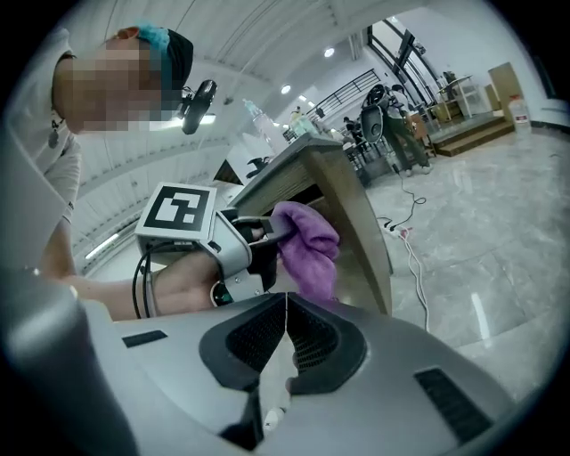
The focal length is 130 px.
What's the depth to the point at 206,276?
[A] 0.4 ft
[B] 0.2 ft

A

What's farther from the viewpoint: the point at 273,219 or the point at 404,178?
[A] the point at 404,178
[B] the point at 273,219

A

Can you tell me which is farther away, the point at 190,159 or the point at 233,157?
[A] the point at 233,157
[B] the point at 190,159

A

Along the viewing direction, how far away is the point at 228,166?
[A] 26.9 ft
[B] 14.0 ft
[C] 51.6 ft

B

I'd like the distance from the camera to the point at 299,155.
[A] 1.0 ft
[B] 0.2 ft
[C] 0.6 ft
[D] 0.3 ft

C

